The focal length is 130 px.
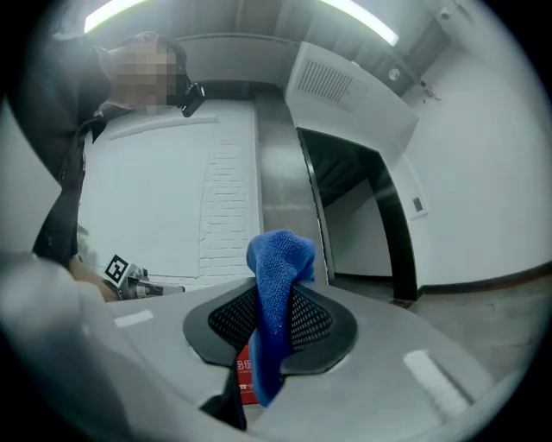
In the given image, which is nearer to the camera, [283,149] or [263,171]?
[263,171]

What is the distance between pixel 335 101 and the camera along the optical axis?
47.14 inches

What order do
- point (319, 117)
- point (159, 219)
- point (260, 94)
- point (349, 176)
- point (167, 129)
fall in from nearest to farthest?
1. point (159, 219)
2. point (167, 129)
3. point (260, 94)
4. point (319, 117)
5. point (349, 176)

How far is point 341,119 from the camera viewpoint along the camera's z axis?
4.710 ft

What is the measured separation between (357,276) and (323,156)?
3.348m

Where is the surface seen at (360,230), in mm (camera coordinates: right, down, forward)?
(2282, 393, 3170)

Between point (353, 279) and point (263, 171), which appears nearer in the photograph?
point (263, 171)

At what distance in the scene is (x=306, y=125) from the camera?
1.535m

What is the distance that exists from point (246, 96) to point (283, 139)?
1.250 meters

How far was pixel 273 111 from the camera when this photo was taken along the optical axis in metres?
1.169

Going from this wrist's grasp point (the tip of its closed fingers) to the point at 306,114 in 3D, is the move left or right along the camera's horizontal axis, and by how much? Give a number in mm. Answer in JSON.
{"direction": "right", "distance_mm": 394}

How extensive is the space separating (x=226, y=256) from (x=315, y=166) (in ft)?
8.166

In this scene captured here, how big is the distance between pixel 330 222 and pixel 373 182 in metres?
2.395

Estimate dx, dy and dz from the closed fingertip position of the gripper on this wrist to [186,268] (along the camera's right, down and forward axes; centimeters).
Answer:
(-62.5, 32.6, 67.8)

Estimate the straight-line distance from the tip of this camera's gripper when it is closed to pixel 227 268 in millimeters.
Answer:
883

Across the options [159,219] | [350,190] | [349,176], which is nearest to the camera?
[159,219]

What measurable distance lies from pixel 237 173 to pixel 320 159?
69.51 inches

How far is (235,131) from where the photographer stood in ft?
4.022

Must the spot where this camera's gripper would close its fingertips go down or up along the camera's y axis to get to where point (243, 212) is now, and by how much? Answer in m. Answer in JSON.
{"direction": "up", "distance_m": 0.075}

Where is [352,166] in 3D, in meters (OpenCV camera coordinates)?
(1.727, -1.115, 2.603)

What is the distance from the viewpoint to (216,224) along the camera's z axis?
92.4cm

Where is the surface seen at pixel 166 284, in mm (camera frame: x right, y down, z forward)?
(-784, 496, 713)

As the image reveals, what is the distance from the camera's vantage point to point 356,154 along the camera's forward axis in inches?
82.00

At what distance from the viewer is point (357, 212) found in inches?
128.70

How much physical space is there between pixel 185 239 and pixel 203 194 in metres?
0.372

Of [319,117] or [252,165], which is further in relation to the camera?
[319,117]

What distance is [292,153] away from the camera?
1.022m
